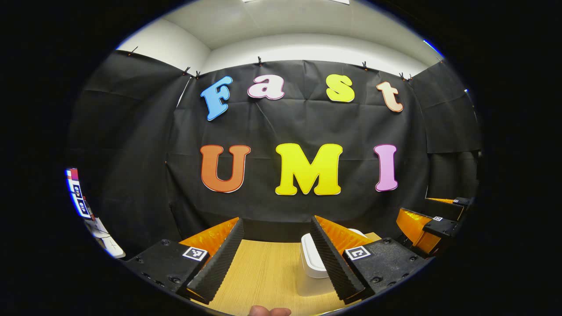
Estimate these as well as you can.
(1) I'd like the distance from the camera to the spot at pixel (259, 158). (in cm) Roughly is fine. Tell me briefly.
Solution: I'd estimate 69 centimetres.
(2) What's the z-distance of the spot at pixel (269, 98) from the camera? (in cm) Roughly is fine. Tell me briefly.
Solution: Approximately 70 centimetres.
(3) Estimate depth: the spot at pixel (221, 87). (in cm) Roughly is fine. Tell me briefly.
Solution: Roughly 71 centimetres from the viewpoint.
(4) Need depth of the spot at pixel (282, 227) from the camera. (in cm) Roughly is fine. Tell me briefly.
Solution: 67 centimetres.
